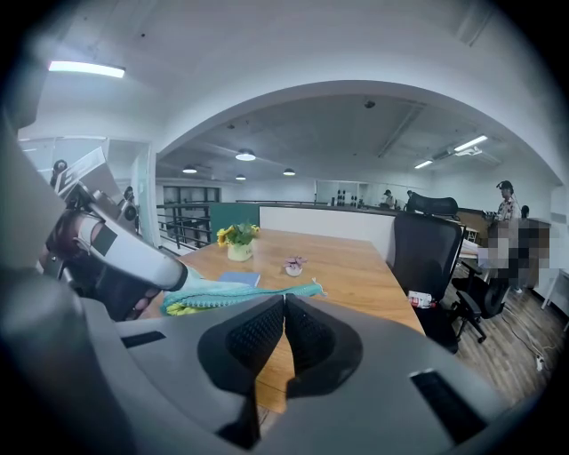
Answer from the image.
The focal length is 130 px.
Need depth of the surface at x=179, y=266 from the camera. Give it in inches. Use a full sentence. Along the camera's viewing axis, the surface at x=179, y=266 is 3.3 inches out.
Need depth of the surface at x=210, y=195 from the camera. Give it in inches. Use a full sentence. Along the camera's viewing axis, the surface at x=210, y=195 is 210.6 inches out.
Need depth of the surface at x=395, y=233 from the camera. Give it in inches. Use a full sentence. Along the camera's viewing axis, the surface at x=395, y=233 is 30.9 inches out.
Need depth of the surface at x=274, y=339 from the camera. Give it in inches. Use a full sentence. Along the camera's viewing axis, the surface at x=274, y=339 is 3.3 inches out.
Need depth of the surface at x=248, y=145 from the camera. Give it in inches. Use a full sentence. Along the camera's viewing axis, the surface at x=248, y=145 is 155.9 inches out.
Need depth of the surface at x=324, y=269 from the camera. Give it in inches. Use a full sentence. Along the camera's viewing axis, the surface at x=324, y=269 is 21.3 inches out.
